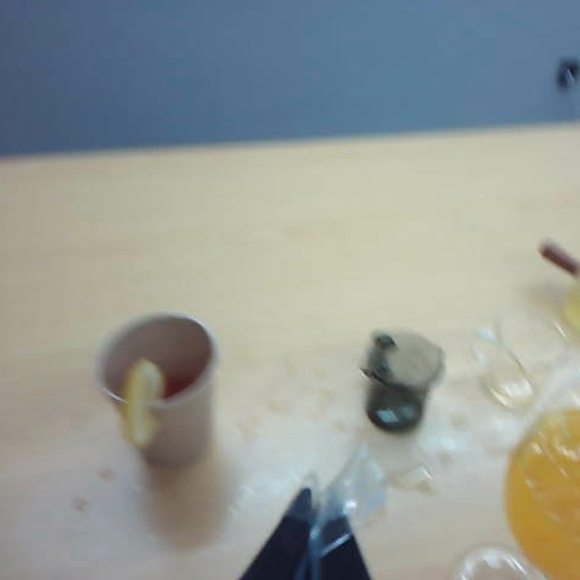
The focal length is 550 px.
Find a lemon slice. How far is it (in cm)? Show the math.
Pixel: (144, 383)
Edges: (134, 445), (147, 361)
Apparent size = √((147 − 134)² + (445 − 361)²) = 85 px
Real size ≈ 4.9 cm
Distance = focal length × real size ÷ apparent size = 550 × 4.9 ÷ 85 = 31.7 cm
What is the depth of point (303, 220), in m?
0.632
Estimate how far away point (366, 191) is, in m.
0.691
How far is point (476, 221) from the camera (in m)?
0.670
